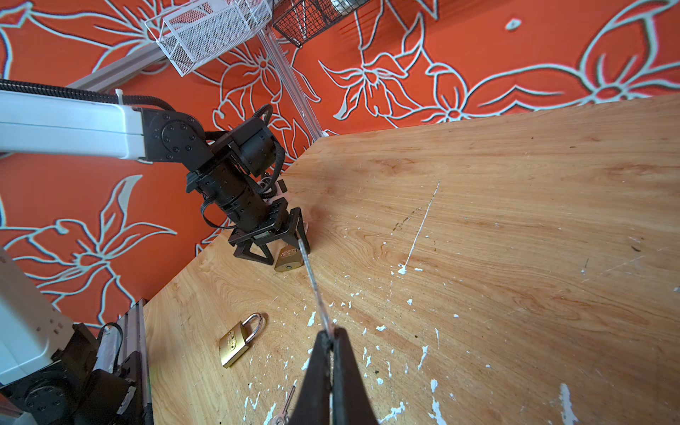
[request] The spot at pixel (568, 393) and the spot at pixel (589, 86): which of them is farther from the lens?
[reply] The spot at pixel (589, 86)
[request] The spot at pixel (291, 145) or the spot at pixel (137, 200): which one is farther away from the camera?
[reply] The spot at pixel (291, 145)
[request] Check whether the distance from the camera to the spot at pixel (262, 74) is below 100 cm. Reply YES or NO.
[reply] YES
[request] For the spot at pixel (579, 208) and the spot at pixel (580, 263), whose distance to the camera is larger?
[reply] The spot at pixel (579, 208)
